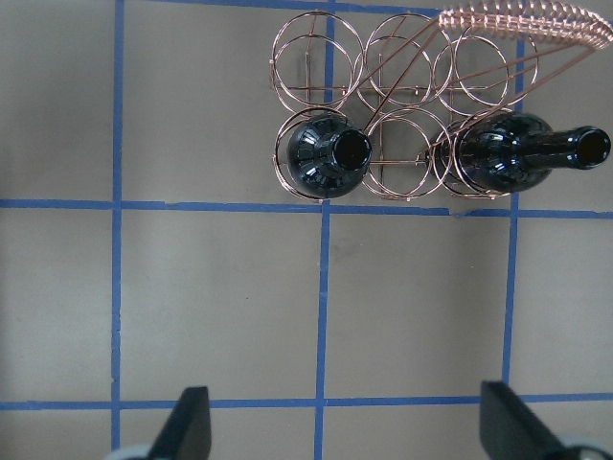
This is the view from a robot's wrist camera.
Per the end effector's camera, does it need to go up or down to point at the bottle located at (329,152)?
up
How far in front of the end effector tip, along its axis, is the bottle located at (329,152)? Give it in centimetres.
13.5 centimeters
